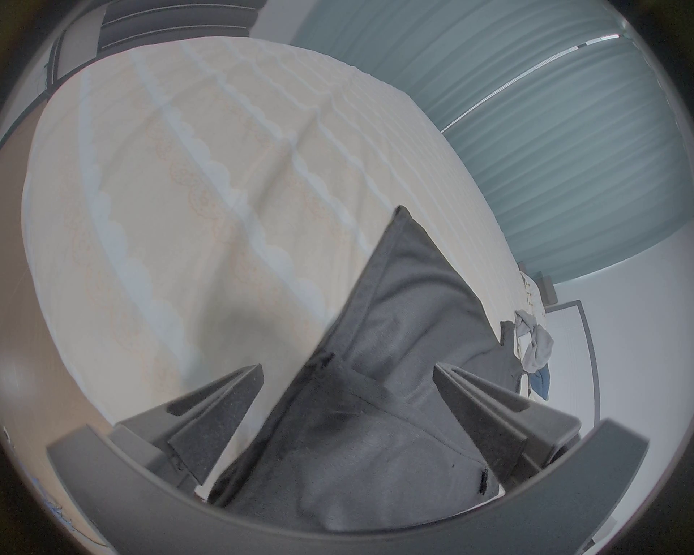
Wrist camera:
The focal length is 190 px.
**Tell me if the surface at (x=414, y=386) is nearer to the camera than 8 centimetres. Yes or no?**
no

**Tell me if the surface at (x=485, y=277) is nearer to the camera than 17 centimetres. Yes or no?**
no

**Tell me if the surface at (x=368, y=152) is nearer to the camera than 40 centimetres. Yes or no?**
yes

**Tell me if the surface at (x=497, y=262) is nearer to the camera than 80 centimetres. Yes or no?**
yes

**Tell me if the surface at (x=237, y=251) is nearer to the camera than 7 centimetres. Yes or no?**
no

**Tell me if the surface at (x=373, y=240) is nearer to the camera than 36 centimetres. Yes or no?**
yes

